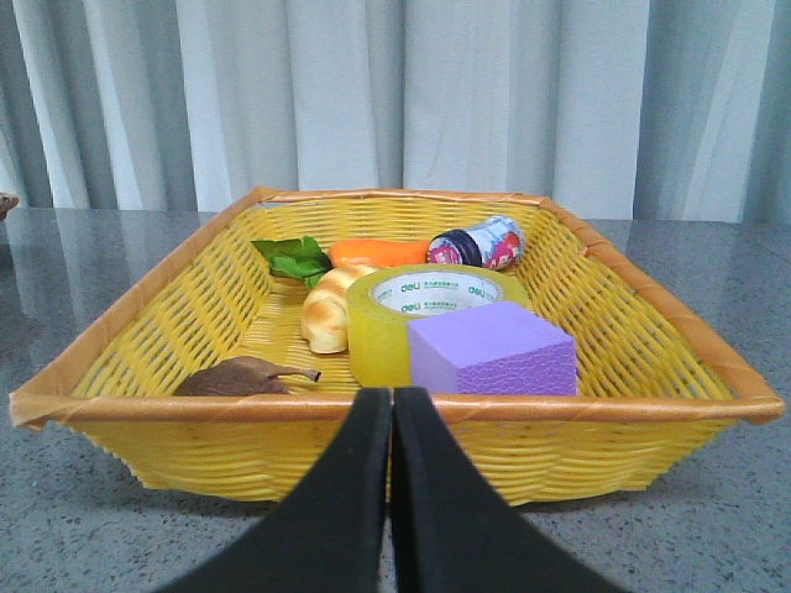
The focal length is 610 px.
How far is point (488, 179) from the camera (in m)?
0.731
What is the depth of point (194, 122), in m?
0.732
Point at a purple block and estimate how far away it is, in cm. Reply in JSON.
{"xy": [494, 347], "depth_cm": 26.8}
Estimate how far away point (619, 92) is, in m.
0.681
